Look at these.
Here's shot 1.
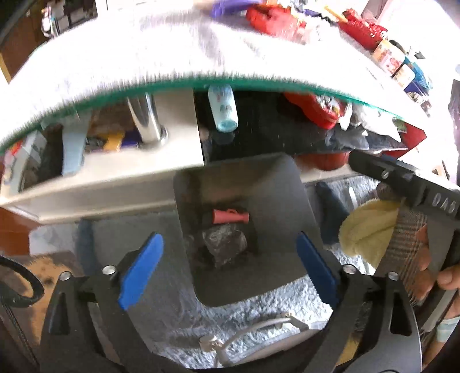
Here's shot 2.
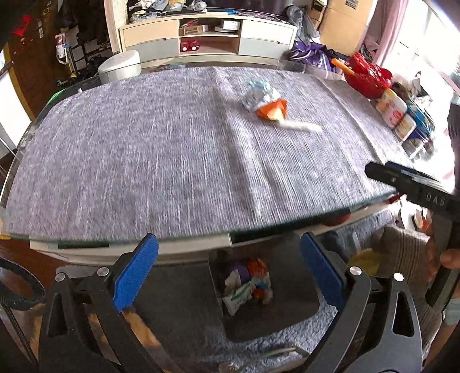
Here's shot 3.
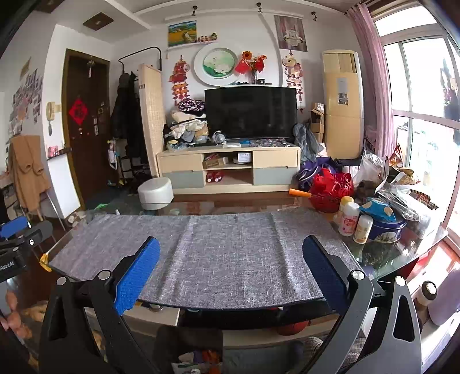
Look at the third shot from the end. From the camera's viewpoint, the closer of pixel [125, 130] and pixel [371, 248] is pixel [125, 130].
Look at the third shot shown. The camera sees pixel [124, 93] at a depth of one hundred seventy-five centimetres.
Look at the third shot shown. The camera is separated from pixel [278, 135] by one hundred ninety-eight centimetres.
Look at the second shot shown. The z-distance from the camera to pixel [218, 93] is thirty centimetres.
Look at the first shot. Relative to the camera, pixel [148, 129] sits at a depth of twenty-two centimetres.
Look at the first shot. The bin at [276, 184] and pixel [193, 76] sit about twenty centimetres from each other.
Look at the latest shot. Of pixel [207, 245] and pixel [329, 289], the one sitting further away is pixel [207, 245].
